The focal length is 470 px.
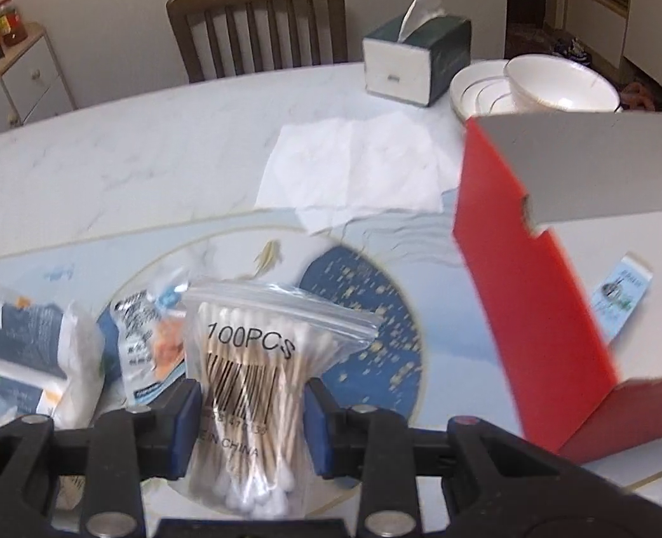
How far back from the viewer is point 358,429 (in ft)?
0.330

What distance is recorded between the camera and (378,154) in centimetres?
46.1

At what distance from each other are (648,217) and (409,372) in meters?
0.298

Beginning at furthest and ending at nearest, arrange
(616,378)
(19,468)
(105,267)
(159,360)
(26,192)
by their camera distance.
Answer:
(26,192)
(105,267)
(159,360)
(616,378)
(19,468)

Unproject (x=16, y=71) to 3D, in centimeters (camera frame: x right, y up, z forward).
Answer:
(-73.0, 48.7, 87.5)

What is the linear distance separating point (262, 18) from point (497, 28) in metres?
0.684

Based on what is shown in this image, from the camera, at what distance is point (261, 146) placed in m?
0.493

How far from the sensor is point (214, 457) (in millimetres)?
133

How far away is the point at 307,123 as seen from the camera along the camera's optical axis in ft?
1.682

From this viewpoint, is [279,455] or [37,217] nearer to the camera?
[279,455]

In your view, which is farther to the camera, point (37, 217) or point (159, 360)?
point (37, 217)

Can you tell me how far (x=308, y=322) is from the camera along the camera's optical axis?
15.1 cm

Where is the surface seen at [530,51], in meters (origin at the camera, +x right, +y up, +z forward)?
(1.221, 1.262, 2.417)

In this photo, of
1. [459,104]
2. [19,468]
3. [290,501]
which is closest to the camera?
[19,468]

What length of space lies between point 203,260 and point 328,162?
16.1 cm

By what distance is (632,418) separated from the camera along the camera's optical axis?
19.9 cm

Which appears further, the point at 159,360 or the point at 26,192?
the point at 26,192

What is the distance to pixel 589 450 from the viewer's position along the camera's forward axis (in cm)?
22.5

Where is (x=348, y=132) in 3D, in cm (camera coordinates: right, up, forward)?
(2.1, 14.3, 48.6)

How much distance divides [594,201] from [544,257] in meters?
0.196

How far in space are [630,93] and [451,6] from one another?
1.519 meters

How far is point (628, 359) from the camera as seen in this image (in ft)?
0.947

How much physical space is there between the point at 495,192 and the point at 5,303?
32.8 centimetres
